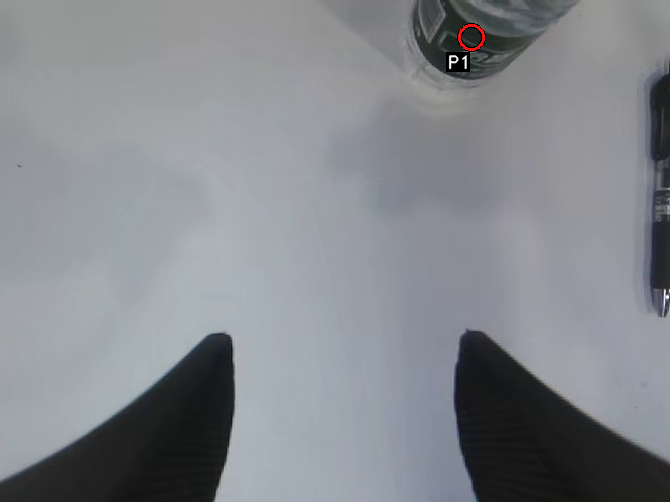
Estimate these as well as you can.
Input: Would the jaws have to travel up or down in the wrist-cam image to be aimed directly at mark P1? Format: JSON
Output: {"result": "up"}
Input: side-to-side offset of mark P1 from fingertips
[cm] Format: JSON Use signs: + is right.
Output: {"right_cm": 5.2}
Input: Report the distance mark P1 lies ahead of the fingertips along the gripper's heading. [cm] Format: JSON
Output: {"result_cm": 12.4}
